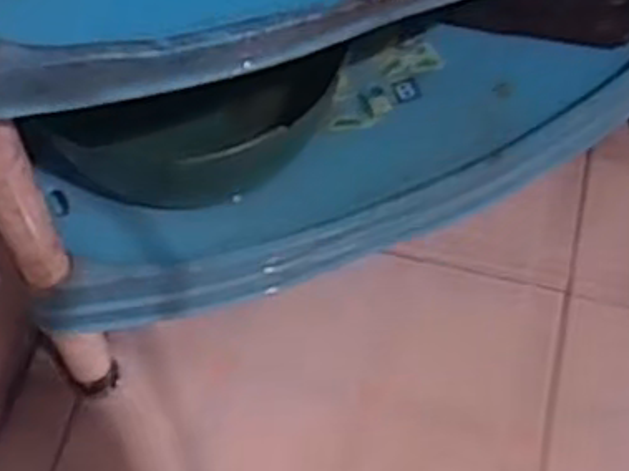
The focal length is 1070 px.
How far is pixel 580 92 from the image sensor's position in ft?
2.19

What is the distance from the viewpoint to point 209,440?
2.306 ft

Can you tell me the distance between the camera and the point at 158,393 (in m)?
0.72

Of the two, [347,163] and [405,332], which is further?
[405,332]

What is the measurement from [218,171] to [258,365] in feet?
0.71

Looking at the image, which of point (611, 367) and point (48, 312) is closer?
point (48, 312)

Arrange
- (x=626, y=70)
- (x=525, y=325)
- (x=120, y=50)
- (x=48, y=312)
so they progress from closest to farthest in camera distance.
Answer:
(x=120, y=50) < (x=48, y=312) < (x=626, y=70) < (x=525, y=325)

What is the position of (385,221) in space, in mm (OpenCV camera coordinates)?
(42, -9, 632)

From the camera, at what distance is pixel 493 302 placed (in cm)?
74.9

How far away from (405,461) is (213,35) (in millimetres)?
358

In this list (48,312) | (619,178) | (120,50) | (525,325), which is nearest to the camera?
(120,50)

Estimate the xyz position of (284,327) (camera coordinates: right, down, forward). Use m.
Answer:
(-0.020, 0.063, 0.735)

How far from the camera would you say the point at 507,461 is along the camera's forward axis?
0.68 meters

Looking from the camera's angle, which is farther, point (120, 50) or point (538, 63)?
point (538, 63)

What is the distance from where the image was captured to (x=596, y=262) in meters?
0.76

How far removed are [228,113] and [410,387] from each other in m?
0.22

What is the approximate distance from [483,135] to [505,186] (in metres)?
0.03

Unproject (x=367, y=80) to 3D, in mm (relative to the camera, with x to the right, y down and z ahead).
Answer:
(34, -98, 671)

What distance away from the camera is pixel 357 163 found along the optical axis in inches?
25.44

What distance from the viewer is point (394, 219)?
633 mm

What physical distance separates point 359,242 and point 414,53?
13.8 centimetres

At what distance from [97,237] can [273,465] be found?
188 mm

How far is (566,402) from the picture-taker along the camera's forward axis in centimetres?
69.2
